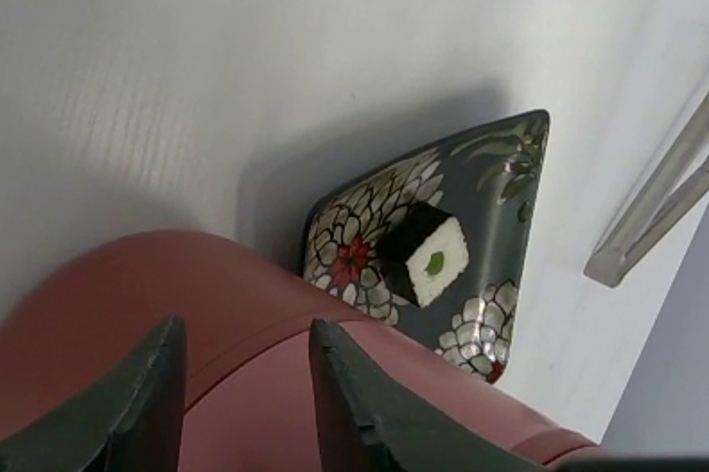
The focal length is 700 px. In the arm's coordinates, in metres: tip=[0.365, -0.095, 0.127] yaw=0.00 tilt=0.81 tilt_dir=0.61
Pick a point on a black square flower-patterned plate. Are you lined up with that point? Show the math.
Black square flower-patterned plate: at (480, 174)
Going straight down, the gripper lands at: (25, 187)
Gap right in the picture ≈ 0.248 m
Gap up in the picture ≈ -0.046 m
Picture right, in the arm's axes = (cos(yaw), sin(yaw)) = (cos(0.00), sin(0.00)) = (1.000, 0.000)
Picture up, in the arm's axes = (-sin(yaw), cos(yaw)) = (0.000, 1.000)
Move = gap right * picture right + gap up * picture up = 0.248 * (1.000, 0.000) + (-0.046) * (0.000, 1.000) = (0.248, -0.046) m
New position = tip + move = (0.365, -0.095) + (0.248, -0.046) = (0.613, -0.141) m
Distance to move = sqrt(0.248^2 + (-0.046)^2) = 0.252 m
Lined up (within 0.02 m)? 0.252 >= 0.02, so no
